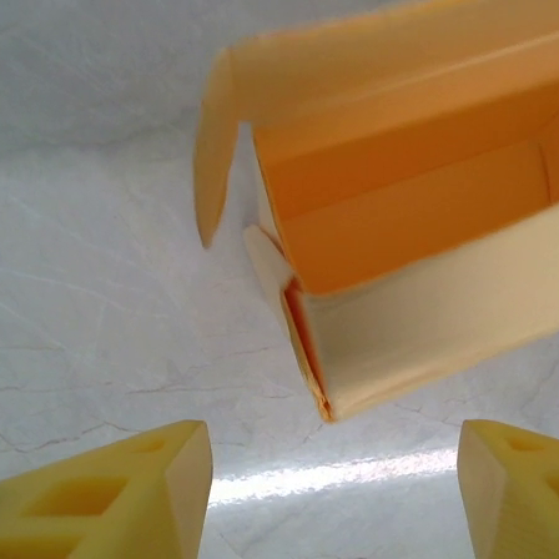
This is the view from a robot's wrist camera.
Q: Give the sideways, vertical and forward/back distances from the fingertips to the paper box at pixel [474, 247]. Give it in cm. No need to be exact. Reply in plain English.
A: It needs 3 cm right, 2 cm up and 4 cm forward.
